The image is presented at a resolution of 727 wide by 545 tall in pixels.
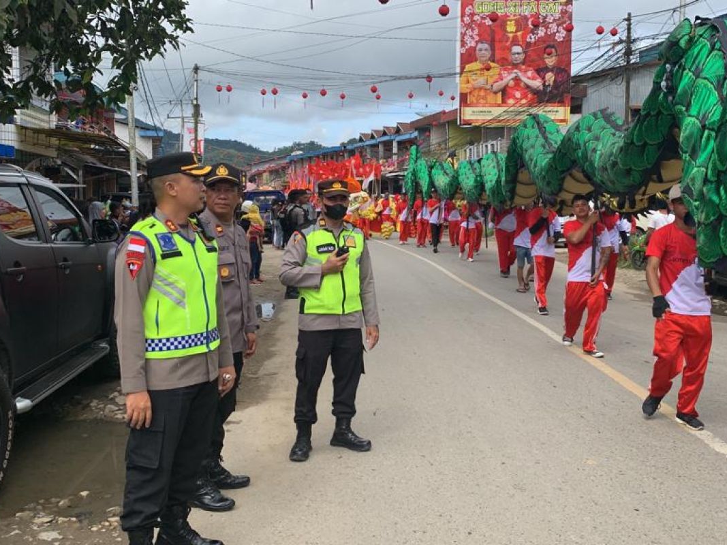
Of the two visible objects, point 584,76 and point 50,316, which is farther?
point 584,76

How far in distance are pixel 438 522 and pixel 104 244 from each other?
3.81m

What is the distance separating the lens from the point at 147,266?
2720mm

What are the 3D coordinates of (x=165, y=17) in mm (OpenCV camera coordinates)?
(-1866, -2412, 6476)

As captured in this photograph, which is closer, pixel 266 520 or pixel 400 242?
pixel 266 520

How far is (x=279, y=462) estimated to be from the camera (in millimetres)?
4343

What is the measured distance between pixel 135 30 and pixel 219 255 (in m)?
3.34

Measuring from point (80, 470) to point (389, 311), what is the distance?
245 inches

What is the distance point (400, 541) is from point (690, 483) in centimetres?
181

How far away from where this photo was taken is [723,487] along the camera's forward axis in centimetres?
381

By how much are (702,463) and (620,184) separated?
3752mm

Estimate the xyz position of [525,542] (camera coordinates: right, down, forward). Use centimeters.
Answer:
(78, 129, 323)

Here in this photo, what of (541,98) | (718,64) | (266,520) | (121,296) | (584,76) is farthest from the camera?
(541,98)

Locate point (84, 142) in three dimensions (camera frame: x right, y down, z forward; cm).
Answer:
(-774, -360, 1905)

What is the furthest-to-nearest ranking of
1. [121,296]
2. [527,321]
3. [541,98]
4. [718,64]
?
[541,98] > [527,321] > [718,64] > [121,296]

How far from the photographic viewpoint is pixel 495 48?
31.8 metres

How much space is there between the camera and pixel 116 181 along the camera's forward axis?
34.0 meters

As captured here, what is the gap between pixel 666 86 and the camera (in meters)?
5.65

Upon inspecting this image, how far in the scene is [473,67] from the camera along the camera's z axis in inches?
1253

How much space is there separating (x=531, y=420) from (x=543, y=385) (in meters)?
1.00

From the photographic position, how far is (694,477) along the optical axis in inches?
156

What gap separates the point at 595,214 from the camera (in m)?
7.26

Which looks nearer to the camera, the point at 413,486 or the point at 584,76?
the point at 413,486
